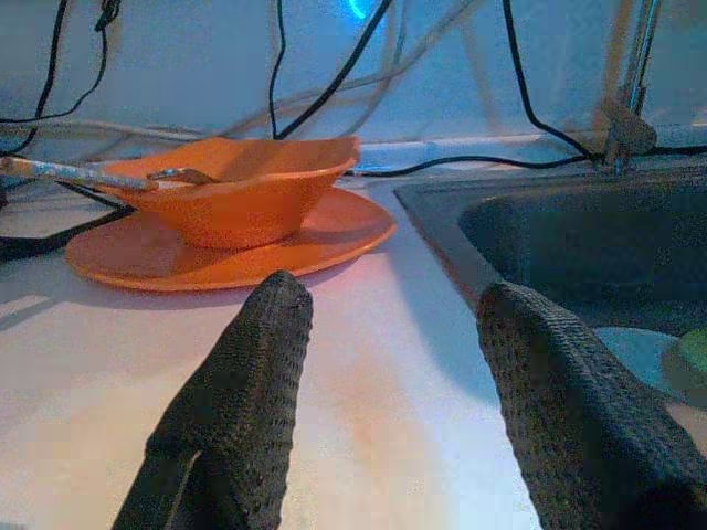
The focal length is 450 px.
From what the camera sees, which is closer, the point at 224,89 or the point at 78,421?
the point at 78,421

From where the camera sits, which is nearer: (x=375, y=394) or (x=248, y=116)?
(x=375, y=394)

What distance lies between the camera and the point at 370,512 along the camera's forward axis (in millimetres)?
132

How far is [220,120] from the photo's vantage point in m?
0.49

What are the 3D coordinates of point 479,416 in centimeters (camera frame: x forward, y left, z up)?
(16.4, -4.5, -5.5)

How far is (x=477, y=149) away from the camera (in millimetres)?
529

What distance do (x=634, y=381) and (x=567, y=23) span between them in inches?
21.58

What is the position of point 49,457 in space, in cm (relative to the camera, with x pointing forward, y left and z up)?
(15.9, 11.0, -6.8)

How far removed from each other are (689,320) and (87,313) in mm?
565

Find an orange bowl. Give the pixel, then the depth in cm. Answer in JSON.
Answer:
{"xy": [239, 200], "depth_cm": 27.3}

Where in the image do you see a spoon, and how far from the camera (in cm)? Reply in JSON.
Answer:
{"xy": [87, 175], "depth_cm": 22.4}

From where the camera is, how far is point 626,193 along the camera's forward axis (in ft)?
1.51

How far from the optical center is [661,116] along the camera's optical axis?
21.16 inches

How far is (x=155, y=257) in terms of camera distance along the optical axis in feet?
1.02

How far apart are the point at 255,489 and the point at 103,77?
0.53 metres

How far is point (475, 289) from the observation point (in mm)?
249

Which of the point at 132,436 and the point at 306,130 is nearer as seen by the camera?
the point at 132,436

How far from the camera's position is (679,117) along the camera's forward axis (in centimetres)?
54.0

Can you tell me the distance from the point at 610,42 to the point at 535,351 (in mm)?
563
